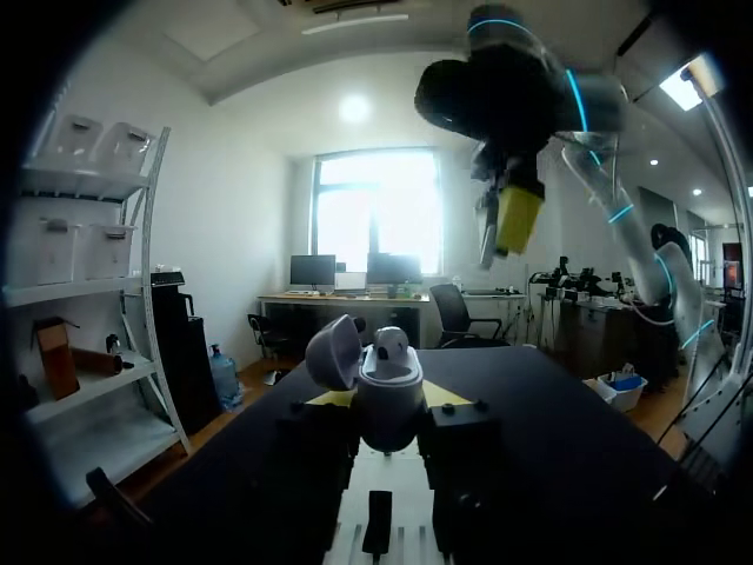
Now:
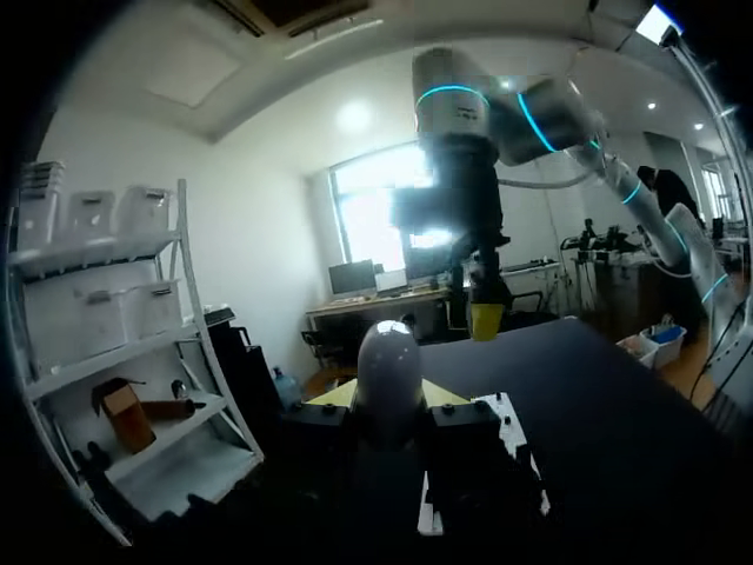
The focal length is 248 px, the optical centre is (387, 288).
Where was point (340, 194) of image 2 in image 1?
[321, 185]
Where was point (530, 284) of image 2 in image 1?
[490, 310]
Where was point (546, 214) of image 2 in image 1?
hidden
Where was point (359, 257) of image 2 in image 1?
[324, 251]
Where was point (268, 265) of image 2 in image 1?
[231, 239]
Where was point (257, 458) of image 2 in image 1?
[177, 435]
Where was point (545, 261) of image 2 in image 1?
[510, 291]
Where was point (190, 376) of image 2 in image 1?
[127, 333]
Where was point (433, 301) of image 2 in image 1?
[388, 310]
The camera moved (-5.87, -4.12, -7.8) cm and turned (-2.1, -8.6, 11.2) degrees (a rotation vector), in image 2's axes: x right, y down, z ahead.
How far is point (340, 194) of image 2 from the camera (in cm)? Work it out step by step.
In image 1: (321, 185)
Lens distortion: too large to triangulate
Estimated depth ≈ 299.2 cm
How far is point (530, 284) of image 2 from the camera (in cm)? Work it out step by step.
In image 1: (490, 310)
Lens distortion: too large to triangulate
Estimated depth ≈ 225.7 cm
